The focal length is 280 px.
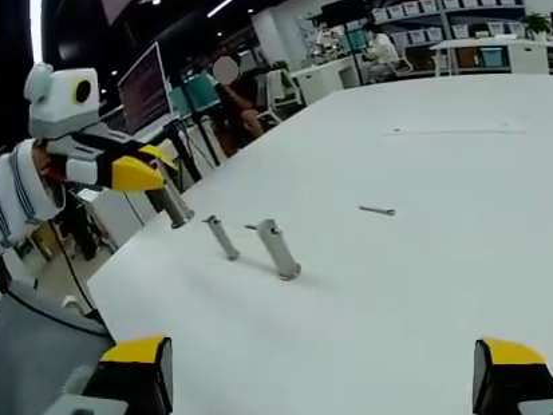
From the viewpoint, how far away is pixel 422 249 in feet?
0.797

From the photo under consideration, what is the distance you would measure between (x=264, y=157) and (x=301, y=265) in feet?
1.440

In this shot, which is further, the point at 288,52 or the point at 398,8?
the point at 288,52

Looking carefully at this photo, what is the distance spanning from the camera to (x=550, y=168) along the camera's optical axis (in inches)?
9.36

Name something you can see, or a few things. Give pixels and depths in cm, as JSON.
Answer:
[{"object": "bare metal pin", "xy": [174, 206], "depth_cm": 23.7}]

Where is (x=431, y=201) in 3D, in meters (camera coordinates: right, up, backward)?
(0.181, 0.008, -0.297)

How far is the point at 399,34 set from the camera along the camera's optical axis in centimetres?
410.9

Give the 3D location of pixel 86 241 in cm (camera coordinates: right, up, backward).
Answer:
(-252.9, -41.5, -310.9)

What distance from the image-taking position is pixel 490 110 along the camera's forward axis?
44.8cm

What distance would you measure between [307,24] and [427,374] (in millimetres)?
6394

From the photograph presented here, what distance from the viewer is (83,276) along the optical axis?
2.674 meters

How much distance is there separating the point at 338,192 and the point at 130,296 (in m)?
0.359

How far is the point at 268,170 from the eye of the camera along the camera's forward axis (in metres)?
0.594

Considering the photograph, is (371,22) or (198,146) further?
(371,22)

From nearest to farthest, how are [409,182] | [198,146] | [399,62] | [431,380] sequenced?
1. [431,380]
2. [409,182]
3. [198,146]
4. [399,62]

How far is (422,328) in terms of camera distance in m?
0.177

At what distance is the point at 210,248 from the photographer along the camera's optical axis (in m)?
0.412

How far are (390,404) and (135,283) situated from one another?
0.414m
